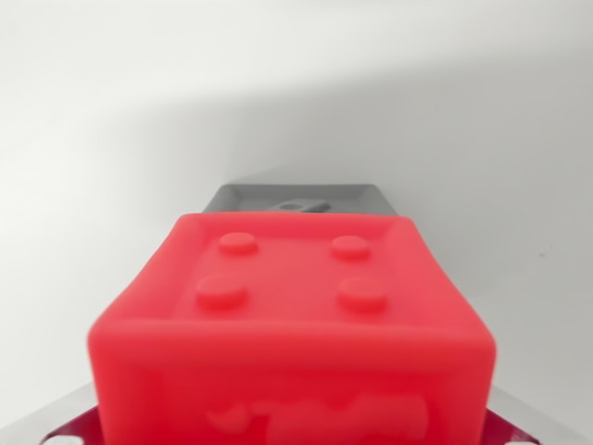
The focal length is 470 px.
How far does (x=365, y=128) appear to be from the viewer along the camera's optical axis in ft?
0.525

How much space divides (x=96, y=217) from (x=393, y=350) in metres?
0.138

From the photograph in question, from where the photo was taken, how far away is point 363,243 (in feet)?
0.300

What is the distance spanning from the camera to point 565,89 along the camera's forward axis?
156 millimetres

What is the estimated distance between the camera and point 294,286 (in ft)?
0.253

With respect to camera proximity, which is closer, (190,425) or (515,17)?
(190,425)

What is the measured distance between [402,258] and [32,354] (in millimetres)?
165

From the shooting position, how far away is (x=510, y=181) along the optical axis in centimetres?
16.5

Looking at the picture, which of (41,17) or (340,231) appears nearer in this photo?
(340,231)

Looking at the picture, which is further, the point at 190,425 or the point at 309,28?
the point at 309,28

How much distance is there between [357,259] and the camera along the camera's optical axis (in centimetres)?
8.8

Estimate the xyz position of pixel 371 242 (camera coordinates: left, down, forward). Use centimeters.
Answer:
(-1.4, 0.4, 9.7)

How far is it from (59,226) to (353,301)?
0.139 meters

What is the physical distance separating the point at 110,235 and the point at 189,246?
9.6cm

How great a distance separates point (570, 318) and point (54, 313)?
0.647 ft

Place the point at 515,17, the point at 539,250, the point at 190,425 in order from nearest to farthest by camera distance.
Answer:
1. the point at 190,425
2. the point at 515,17
3. the point at 539,250

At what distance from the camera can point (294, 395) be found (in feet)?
0.216

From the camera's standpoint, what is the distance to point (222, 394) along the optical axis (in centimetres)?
6.6

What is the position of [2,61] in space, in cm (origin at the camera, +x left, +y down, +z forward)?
(9.9, -5.3, 15.4)

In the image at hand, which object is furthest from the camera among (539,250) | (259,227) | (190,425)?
(539,250)

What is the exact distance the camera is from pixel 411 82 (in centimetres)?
15.6

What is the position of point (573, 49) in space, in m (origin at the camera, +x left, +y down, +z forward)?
(-0.087, -0.056, 0.153)

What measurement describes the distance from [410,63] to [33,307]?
6.44 inches
